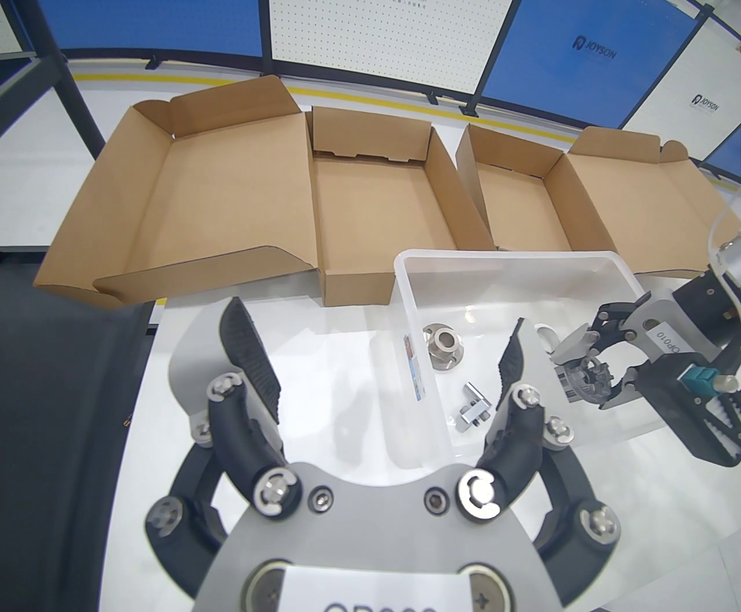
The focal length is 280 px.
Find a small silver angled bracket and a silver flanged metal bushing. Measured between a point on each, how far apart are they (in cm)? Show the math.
Small silver angled bracket: at (474, 406), depth ≈ 29.2 cm
Silver flanged metal bushing: at (444, 345), depth ≈ 32.1 cm
Difference in the image plane ≈ 6.6 cm
Depth difference = 32.1 - 29.2 = 2.9 cm
Straight-line distance = √(difference in the image plane² + depth difference²) = √(6.6² + 2.9²) = 7.2 cm
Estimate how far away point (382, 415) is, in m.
0.29
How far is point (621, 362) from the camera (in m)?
0.33
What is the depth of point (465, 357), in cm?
33.0
